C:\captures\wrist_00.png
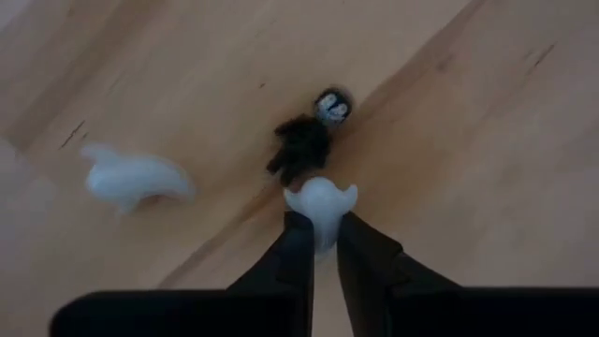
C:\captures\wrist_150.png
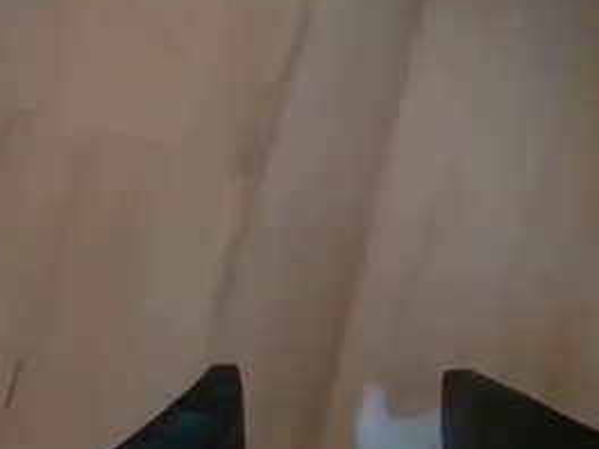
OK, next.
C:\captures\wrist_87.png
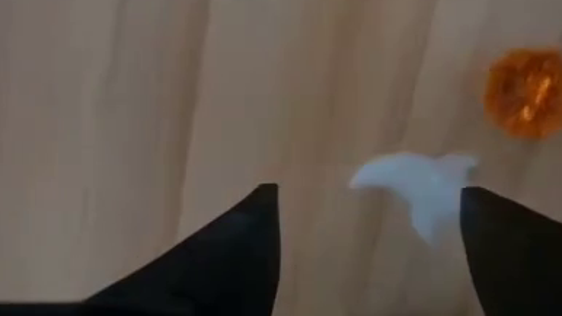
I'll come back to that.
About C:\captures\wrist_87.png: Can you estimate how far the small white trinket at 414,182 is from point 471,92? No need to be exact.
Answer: Straight line: 3 centimeters.
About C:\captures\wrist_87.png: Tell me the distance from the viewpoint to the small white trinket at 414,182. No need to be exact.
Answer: 13 centimeters from the camera.
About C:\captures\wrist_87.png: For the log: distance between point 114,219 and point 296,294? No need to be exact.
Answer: Approximately 6 centimeters.
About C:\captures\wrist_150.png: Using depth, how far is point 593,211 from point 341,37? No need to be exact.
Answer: Approximately 5 centimeters.
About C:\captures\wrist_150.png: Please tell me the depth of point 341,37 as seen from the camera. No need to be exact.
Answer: Maybe 13 centimeters.
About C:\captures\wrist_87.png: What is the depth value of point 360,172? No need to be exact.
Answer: It's 13 centimeters away.
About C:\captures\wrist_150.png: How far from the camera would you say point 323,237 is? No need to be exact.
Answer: Looks like 12 centimeters.
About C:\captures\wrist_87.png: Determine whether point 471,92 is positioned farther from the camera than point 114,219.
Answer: no
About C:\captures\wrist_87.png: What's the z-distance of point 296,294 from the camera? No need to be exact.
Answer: It's roughly 14 centimeters from the lens.
